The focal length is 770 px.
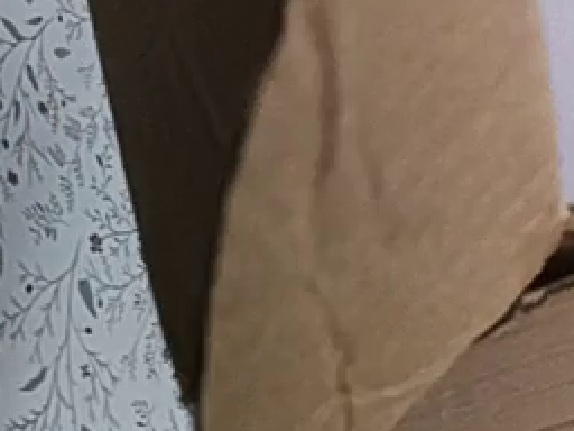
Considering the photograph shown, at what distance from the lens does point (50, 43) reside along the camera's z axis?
0.605 metres

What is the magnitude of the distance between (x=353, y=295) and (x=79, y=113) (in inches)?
24.04

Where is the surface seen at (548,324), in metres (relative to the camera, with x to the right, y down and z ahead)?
(0.026, 0.010, 0.073)

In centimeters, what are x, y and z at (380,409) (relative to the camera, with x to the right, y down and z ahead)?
(0.7, 1.5, 5.7)

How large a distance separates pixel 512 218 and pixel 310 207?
0.072 ft

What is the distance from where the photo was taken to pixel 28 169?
0.532m

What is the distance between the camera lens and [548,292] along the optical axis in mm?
68

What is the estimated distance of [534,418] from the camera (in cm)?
9.5

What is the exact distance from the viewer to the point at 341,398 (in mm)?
52

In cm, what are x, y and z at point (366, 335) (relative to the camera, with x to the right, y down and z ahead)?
(0.5, 0.8, 5.1)

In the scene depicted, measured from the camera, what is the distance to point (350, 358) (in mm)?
51

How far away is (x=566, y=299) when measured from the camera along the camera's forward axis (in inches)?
2.76

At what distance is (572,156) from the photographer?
2.972ft

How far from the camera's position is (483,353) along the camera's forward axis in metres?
0.077

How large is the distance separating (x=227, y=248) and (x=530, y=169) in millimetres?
27
